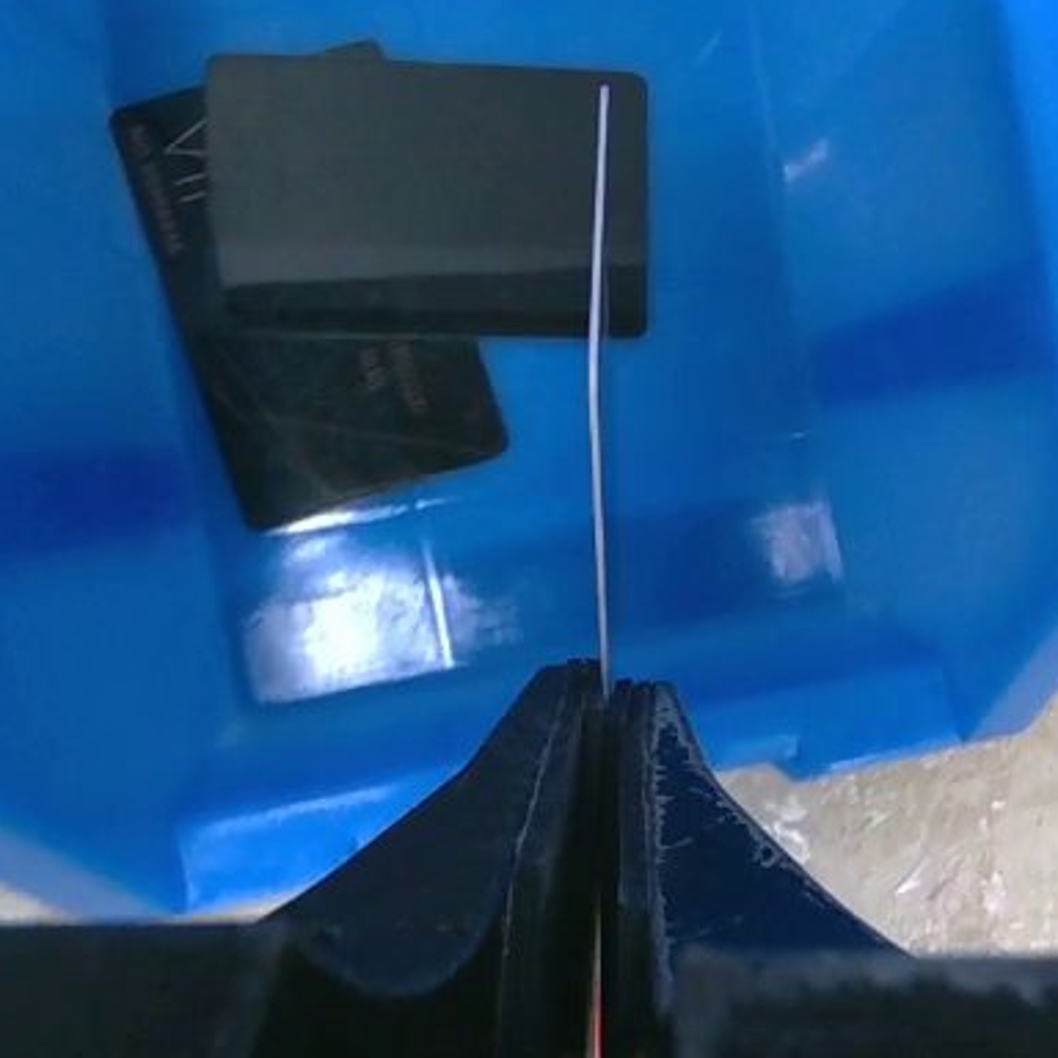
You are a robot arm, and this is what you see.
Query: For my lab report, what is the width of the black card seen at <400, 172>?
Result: around 5.2cm
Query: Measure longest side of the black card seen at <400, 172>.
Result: around 8.4cm
